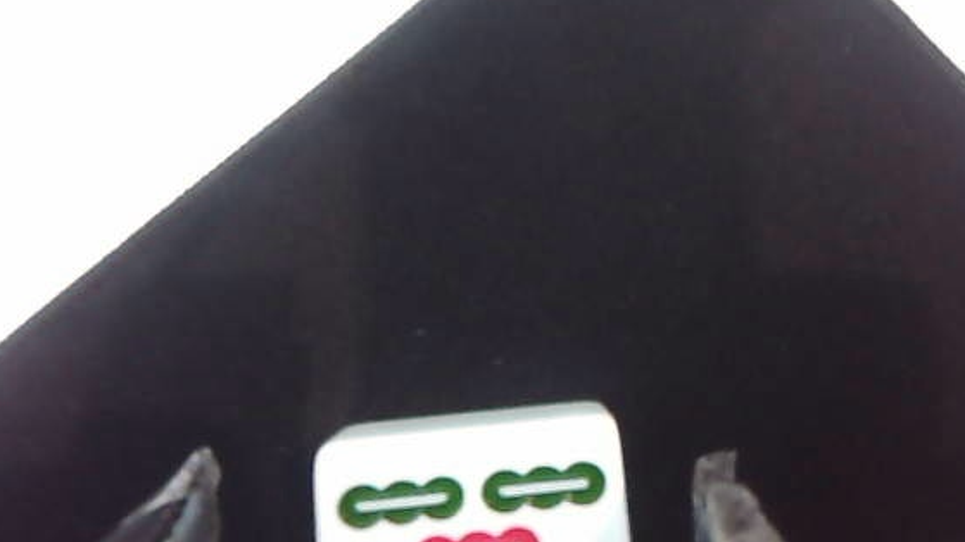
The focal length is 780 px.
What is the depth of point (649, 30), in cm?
14.5
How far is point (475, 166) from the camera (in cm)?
14.0
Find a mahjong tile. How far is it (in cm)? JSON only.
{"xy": [501, 503], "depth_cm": 11.1}
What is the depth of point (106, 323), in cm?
13.4
